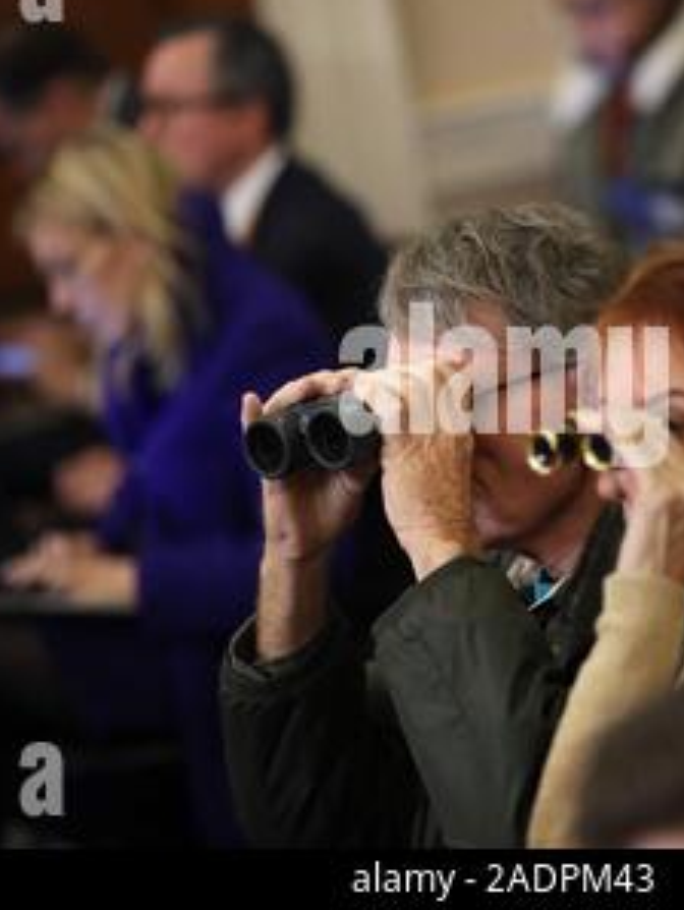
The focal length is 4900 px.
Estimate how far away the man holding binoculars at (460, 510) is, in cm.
290.4
